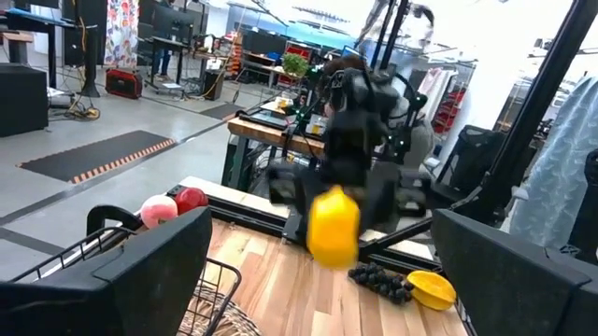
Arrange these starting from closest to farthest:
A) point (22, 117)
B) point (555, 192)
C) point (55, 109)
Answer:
point (555, 192) < point (22, 117) < point (55, 109)

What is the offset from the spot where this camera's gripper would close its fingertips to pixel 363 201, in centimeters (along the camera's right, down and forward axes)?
(5.8, 1.5, 22.4)

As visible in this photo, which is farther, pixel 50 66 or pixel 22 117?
pixel 50 66

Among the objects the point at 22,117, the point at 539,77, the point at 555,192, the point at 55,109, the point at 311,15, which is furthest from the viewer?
the point at 311,15

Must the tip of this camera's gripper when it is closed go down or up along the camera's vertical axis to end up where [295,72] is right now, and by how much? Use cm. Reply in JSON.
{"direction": "up", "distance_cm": 84.8}

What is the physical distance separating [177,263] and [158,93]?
238.07 inches

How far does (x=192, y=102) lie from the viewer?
17.941 feet

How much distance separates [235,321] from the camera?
499 millimetres

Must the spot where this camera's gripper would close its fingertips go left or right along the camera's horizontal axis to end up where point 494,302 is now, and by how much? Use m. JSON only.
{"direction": "right", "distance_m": 0.040}

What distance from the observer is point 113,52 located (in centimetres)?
481.5

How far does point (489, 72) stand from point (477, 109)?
1.856 feet

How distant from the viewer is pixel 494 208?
661 mm

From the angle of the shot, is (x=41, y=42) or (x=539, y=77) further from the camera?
(x=41, y=42)

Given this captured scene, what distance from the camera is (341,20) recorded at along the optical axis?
16.449 ft

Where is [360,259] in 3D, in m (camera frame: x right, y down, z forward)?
(0.149, 0.226, 0.760)

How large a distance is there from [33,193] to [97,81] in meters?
3.39

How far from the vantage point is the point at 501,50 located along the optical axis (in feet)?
14.56

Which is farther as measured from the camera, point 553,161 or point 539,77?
point 553,161

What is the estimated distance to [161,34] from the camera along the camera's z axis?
16.665 feet

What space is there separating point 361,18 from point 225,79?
260.9cm

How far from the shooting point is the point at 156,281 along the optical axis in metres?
0.07

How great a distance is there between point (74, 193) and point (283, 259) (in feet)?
7.16

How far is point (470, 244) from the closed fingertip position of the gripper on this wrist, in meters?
0.04

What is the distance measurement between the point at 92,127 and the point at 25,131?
0.61m

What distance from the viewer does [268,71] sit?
540.2cm

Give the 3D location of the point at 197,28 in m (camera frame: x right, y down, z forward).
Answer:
(-1.766, -2.429, 5.137)

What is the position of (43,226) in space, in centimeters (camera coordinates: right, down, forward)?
(-154.5, 33.7, 179.4)
